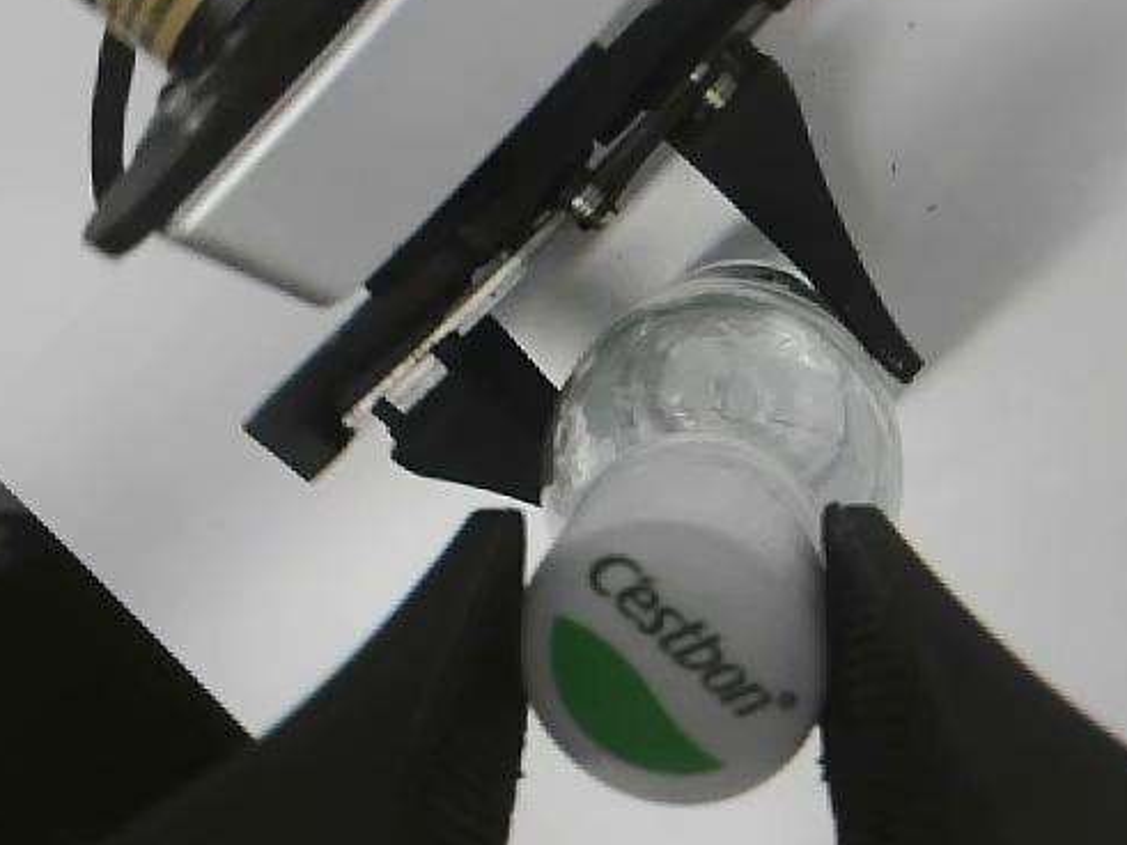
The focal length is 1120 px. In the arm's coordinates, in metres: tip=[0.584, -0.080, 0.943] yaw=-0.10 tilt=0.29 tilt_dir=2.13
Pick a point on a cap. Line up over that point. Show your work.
Cap: pixel (673, 660)
Where the gripper would land: (678, 600)
Error right in the image: about 0.002 m
Error up in the image: about 0.000 m
Image right, in the arm's axes = (cos(yaw), sin(yaw)) = (cos(-0.10), sin(-0.10)) = (0.995, -0.100)
Image up, in the arm's axes = (-sin(yaw), cos(yaw)) = (0.100, 0.995)
Move = error right * image right + error up * image up = 0.002 * (0.995, -0.100) + 0.000 * (0.100, 0.995) = (0.002, 0.000) m
Goal = tip + move = (0.584, -0.080) + (0.002, 0.000) = (0.586, -0.080) m
Length of the move = sqrt(0.002^2 + 0.000^2) = 0.002 m
Lined up to begin with (within 0.02 m)? 0.002 < 0.02, so yes
